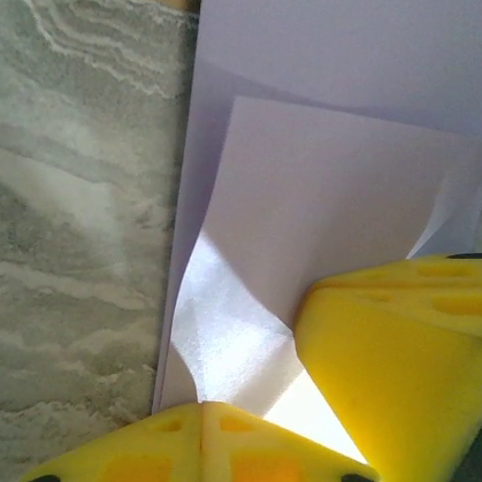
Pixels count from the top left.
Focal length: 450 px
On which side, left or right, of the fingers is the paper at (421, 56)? Right.
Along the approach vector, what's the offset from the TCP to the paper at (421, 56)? 3.5 cm.
